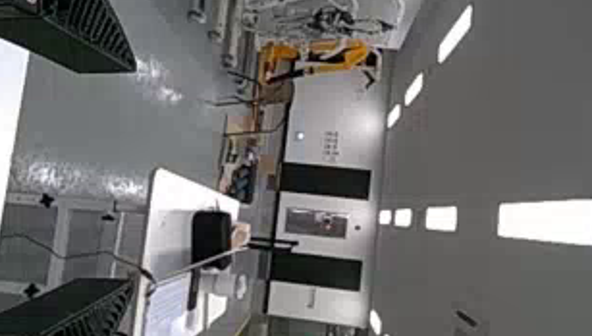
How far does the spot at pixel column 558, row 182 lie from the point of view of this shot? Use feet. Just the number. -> 9.5
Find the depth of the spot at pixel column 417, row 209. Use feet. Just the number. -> 21.3
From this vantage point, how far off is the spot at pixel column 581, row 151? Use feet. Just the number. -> 8.9
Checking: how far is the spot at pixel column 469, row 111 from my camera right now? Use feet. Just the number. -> 15.7
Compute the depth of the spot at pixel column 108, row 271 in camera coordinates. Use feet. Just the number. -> 7.6
